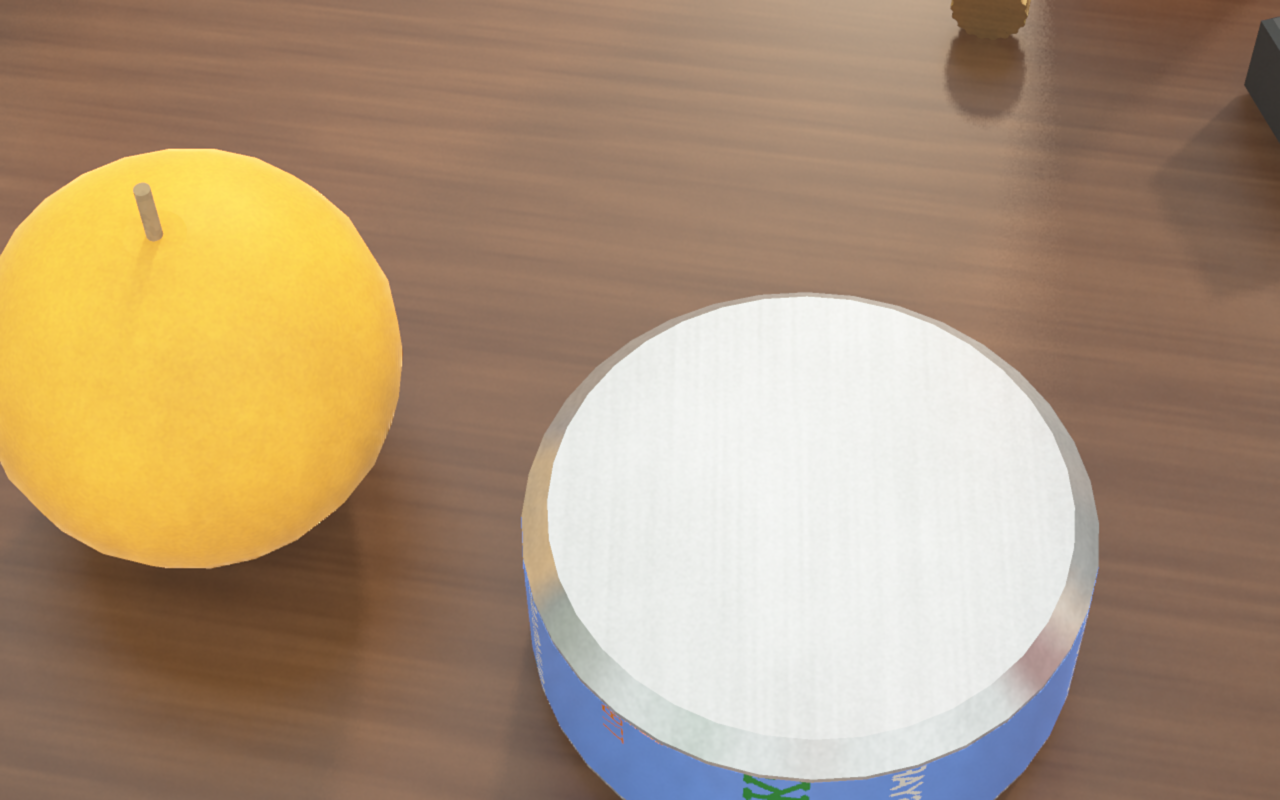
Relative to the camera, the can at column 807, row 558 sits at a depth of fourteen inches.
Ranking the spot at column 586, row 326 and the spot at column 653, row 683 by depth, the farther comes out as the spot at column 586, row 326.
The distance between the lens and the spot at column 779, row 646 is thirteen inches.
The spot at column 411, row 381 lies at roughly sixteen inches from the camera.
The spot at column 1136, row 725 lies at roughly fifteen inches from the camera.
